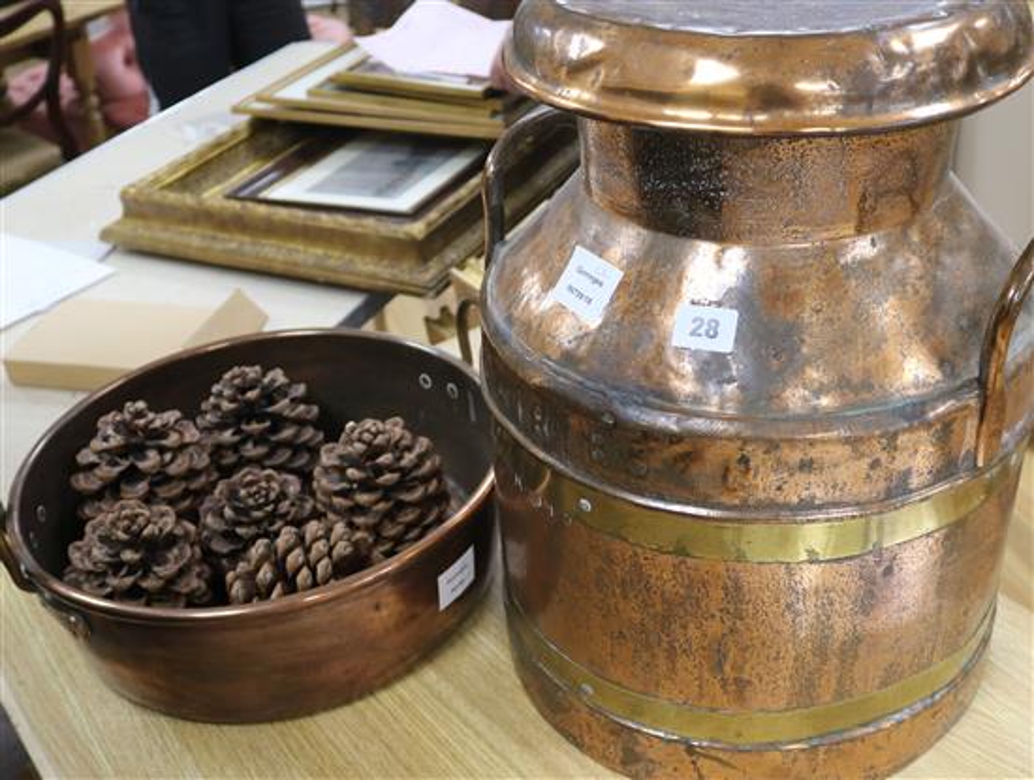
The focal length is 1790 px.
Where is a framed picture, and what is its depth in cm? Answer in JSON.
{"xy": [316, 232], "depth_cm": 167.5}
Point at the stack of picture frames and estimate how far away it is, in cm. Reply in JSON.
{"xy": [343, 179], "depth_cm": 174.4}
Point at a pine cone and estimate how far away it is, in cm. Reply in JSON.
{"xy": [140, 559], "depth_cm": 121.6}
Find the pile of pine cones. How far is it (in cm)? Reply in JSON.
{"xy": [245, 499], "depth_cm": 125.2}
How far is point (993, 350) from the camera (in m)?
1.01
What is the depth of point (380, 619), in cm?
119.7
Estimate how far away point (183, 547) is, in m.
1.23
